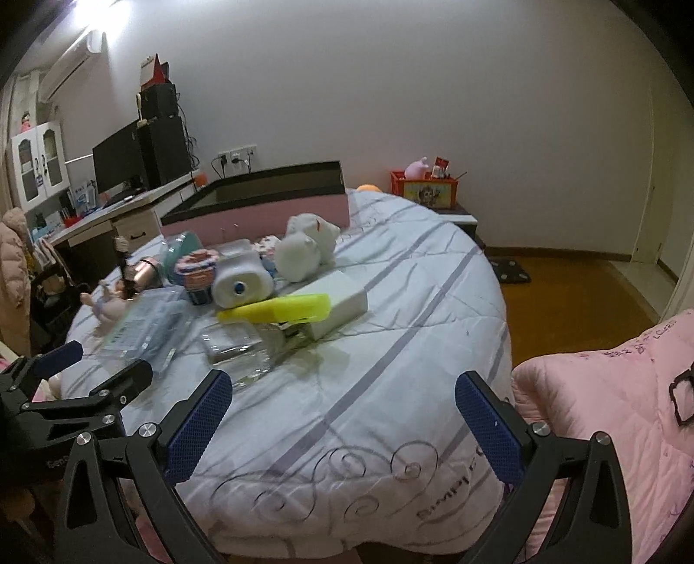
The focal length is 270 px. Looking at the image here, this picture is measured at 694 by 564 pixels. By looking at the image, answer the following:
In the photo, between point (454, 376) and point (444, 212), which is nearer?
point (454, 376)

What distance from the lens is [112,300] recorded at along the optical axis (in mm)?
186

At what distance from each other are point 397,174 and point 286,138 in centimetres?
62.9

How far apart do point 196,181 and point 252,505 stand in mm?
1539

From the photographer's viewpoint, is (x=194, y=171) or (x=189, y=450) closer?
(x=189, y=450)

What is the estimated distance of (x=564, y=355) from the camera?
303 mm

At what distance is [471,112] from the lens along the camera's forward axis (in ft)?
3.561

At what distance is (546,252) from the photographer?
155.9 cm

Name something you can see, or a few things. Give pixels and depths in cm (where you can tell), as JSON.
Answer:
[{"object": "white plush toy", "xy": [308, 247], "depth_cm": 22.7}, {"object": "white box", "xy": [334, 306]}, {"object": "yellow bar", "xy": [275, 308], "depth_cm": 16.3}, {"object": "red crate", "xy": [429, 188], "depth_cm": 118.3}]

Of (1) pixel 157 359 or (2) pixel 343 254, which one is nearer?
(1) pixel 157 359

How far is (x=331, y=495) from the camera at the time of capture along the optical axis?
4.08 inches

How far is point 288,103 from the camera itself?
1.102 meters

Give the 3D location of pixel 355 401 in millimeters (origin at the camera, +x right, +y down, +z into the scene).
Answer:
(8, 57, 138)

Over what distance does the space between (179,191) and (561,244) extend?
2.556 metres

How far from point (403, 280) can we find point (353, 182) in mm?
1303

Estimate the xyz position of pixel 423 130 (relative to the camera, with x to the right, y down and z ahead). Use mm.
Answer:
(437, -895, 1183)

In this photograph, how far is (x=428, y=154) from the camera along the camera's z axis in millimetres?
1262

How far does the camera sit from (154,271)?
244mm
